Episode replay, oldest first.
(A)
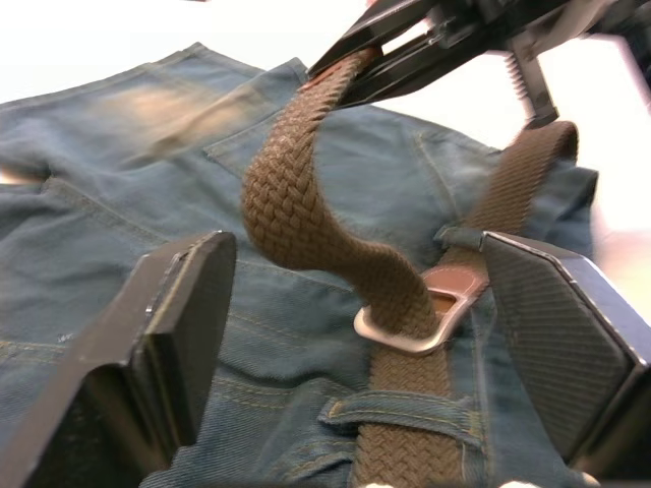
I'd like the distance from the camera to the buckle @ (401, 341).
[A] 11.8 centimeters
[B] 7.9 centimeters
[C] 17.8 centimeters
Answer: [C]
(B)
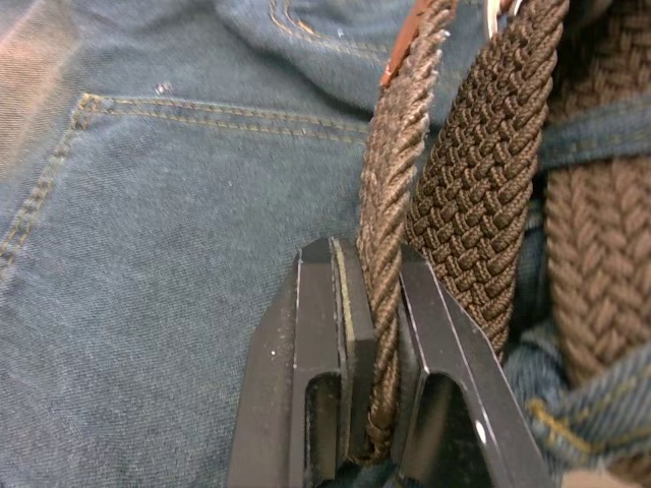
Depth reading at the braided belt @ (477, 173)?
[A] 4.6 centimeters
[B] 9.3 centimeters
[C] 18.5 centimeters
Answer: [B]
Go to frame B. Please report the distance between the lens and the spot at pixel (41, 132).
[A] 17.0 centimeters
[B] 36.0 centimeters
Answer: [A]
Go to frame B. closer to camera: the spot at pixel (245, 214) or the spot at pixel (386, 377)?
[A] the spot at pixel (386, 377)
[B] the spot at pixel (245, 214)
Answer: [A]
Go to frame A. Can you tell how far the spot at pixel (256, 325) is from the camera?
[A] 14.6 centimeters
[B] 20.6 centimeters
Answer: [B]
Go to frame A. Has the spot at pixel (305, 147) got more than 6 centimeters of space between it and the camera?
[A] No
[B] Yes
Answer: [B]
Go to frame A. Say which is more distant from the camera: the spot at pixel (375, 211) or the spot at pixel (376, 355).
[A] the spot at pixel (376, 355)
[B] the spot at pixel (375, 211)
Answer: [B]
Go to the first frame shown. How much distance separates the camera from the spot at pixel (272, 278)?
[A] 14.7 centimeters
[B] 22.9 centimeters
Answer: [B]
